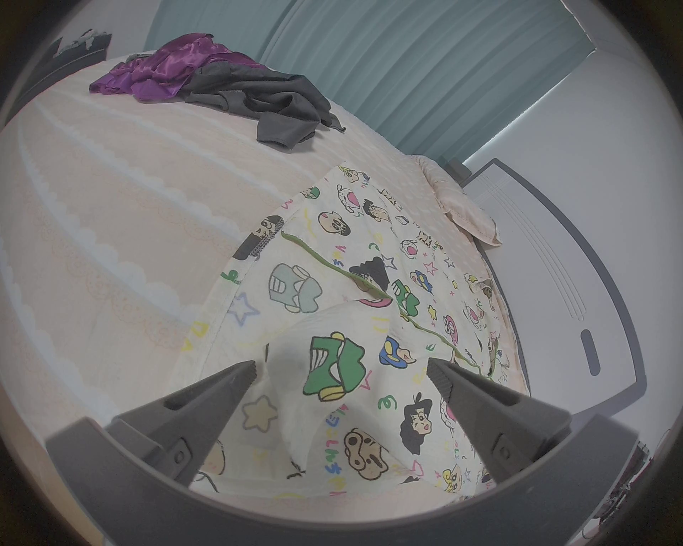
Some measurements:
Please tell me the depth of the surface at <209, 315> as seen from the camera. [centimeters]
9.9 cm.
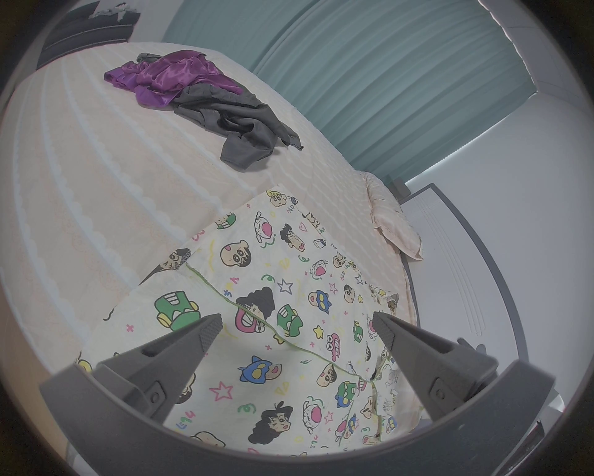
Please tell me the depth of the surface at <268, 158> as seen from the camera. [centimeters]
38.5 cm.
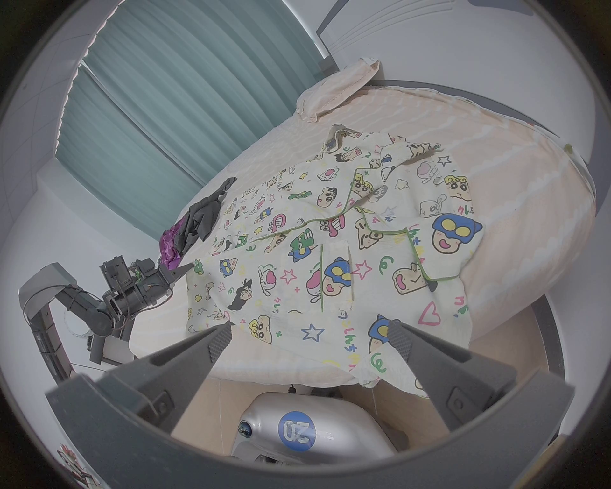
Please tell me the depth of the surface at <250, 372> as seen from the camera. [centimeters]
20.6 cm.
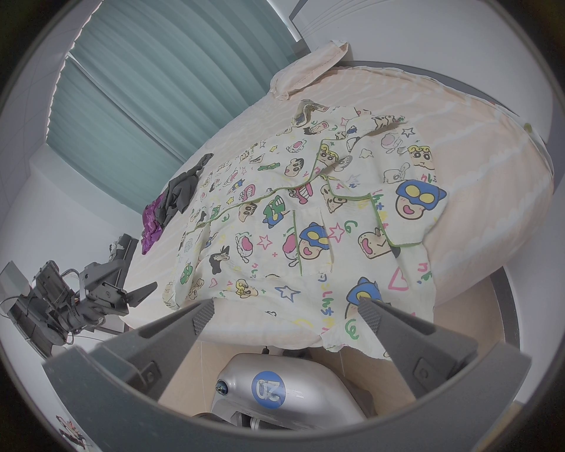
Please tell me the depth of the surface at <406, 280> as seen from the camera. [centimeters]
10.9 cm.
